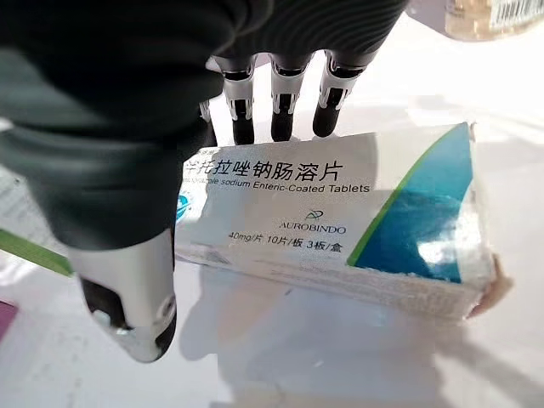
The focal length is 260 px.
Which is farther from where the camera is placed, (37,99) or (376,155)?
(376,155)

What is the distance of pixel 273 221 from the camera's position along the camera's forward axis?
92mm

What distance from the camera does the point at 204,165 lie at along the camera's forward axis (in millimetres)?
123

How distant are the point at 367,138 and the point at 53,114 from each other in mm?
88

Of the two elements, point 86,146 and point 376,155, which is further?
point 376,155

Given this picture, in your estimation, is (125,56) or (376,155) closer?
(125,56)

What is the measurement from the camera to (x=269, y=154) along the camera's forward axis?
0.11m

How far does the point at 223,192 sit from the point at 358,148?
5.5 cm

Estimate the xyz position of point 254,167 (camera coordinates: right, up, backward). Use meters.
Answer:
(-0.006, 0.015, -0.109)

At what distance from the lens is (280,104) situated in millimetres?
125

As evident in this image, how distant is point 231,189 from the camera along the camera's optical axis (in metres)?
0.11

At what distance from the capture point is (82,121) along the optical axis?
0.04 metres

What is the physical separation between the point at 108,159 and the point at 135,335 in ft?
0.17

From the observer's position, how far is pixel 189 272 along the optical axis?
12.6cm

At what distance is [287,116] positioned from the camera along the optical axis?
5.21 inches

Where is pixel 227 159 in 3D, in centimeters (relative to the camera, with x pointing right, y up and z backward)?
(-1.9, 2.1, -11.9)

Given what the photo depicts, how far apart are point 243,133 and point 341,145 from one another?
0.06 metres
